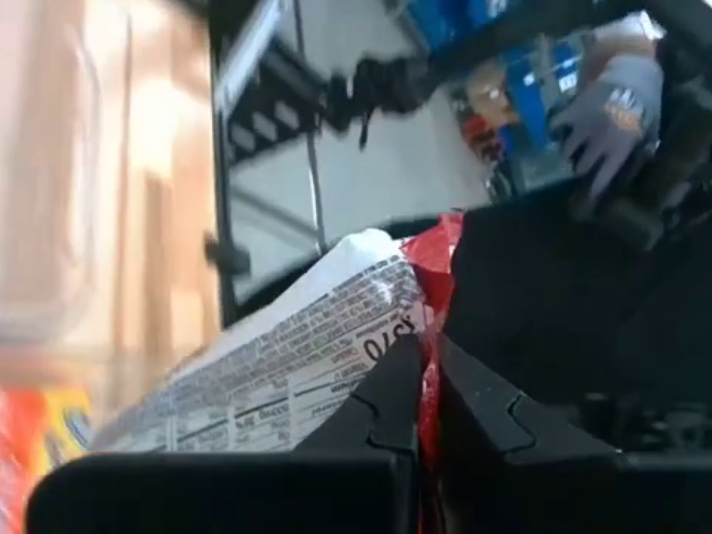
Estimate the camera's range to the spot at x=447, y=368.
3.3 inches
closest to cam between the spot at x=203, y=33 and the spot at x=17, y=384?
The spot at x=17, y=384
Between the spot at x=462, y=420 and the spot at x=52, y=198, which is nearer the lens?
The spot at x=462, y=420
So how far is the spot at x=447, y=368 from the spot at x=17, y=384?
11.9 inches
